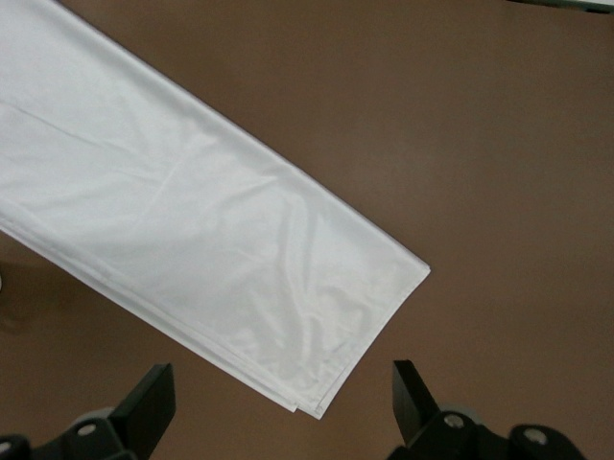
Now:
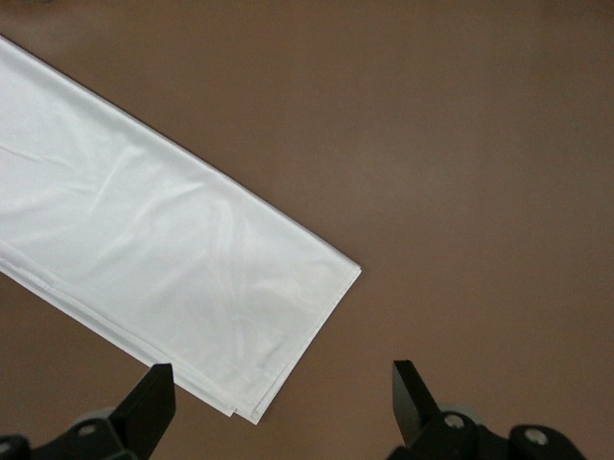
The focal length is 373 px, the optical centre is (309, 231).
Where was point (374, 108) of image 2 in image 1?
[450, 112]
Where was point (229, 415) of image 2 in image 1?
[293, 410]
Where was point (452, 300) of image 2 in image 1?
[509, 299]
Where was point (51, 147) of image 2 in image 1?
[112, 130]
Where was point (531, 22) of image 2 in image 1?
[600, 39]
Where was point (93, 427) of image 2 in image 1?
on the gripper
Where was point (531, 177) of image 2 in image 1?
[587, 187]
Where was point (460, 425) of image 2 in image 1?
on the gripper
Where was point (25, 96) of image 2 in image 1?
[85, 73]
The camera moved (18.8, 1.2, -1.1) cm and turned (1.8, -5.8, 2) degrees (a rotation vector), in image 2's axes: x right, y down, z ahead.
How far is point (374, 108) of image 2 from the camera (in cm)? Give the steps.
In image 1: (450, 112)
Lens distortion: small
Corrected for the turn = (450, 112) rotated by (-1.8, 5.8, -2) degrees = (489, 114)
Disparity in x = 489 - 374 = 115 px
Pixels from centre = 489 - 309 = 180 px
Depth = (focal length × move right - pixels from centre × move ahead) / disparity = (373 × 18.8 - 180 × (-1.1)) / 115 = (7012.4 - (-198)) / 115 = 7210.4 / 115 = 62.7 cm
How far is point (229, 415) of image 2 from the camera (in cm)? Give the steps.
In image 1: (293, 410)
Lens distortion: small
Corrected for the turn = (293, 410) rotated by (-1.8, 5.8, -2) degrees = (337, 425)
Disparity in x = 337 - 229 = 108 px
Pixels from centre = 337 - 309 = 28 px
Depth = (focal length × move right - pixels from centre × move ahead) / disparity = (373 × 18.8 - 28 × (-1.1)) / 108 = (7012.4 - (-30.8)) / 108 = 7043.2 / 108 = 65.2 cm
